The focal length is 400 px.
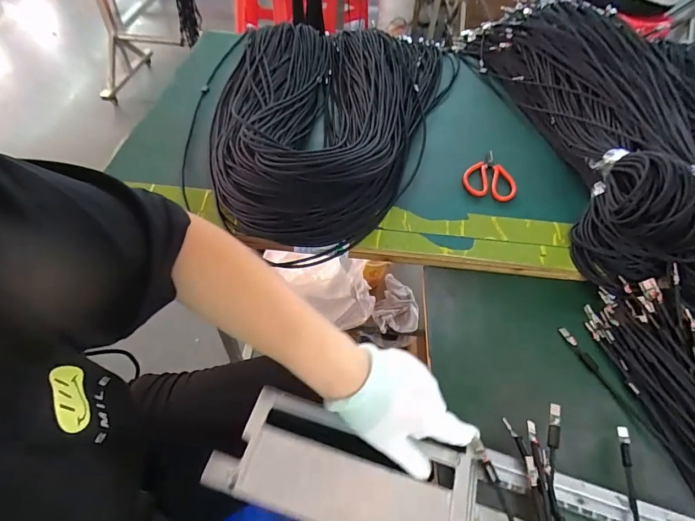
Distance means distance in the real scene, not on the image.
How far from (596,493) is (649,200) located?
313 mm

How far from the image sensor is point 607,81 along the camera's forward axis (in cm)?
67.1

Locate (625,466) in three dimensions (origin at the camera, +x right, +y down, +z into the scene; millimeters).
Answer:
(252, 187, 363)

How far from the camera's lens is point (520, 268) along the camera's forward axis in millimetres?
508

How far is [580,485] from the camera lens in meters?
0.352

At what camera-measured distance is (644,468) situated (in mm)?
373

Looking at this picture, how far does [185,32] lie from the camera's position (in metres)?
2.229

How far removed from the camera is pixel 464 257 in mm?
507

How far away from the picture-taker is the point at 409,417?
32.4 centimetres

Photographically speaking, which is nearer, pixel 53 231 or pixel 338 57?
pixel 53 231

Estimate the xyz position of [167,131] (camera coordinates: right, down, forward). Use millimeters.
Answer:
(-305, -218, 666)

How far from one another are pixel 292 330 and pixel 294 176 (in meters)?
0.196

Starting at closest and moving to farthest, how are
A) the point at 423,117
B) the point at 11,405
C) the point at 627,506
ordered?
the point at 11,405 < the point at 627,506 < the point at 423,117

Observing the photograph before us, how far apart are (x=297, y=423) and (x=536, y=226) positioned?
410mm

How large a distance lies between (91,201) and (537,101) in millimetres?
744

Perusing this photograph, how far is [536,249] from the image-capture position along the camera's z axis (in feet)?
1.713

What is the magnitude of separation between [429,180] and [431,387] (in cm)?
37.8

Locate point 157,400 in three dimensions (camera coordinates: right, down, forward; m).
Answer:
(-0.227, 0.168, 0.475)

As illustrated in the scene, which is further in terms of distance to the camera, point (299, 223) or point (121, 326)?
point (299, 223)

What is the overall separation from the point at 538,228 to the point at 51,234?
54.1cm

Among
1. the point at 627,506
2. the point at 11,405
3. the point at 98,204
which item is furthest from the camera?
the point at 627,506

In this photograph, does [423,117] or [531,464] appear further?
[423,117]

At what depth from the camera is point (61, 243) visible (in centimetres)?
23.1
